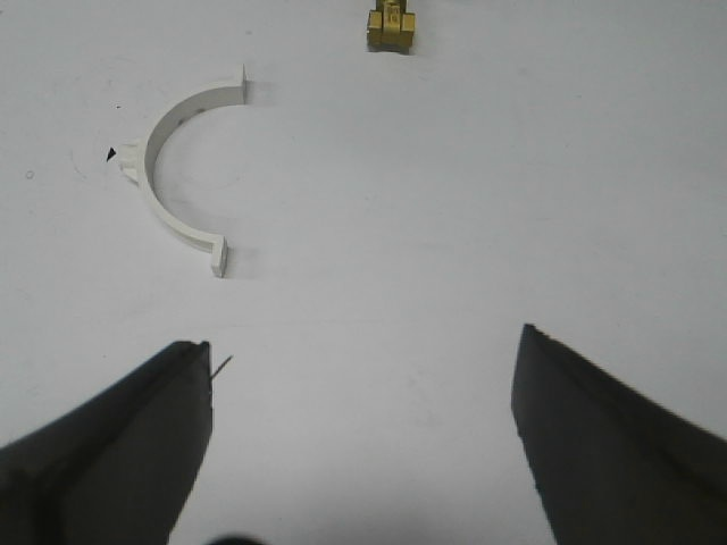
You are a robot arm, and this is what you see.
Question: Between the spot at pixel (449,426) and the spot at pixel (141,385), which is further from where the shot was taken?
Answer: the spot at pixel (449,426)

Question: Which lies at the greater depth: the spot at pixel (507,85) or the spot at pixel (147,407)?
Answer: the spot at pixel (507,85)

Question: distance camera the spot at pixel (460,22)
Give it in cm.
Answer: 45 cm

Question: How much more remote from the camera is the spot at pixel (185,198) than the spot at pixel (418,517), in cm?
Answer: 6 cm

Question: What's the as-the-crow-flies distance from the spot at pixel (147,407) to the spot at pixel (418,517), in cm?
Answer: 27 cm

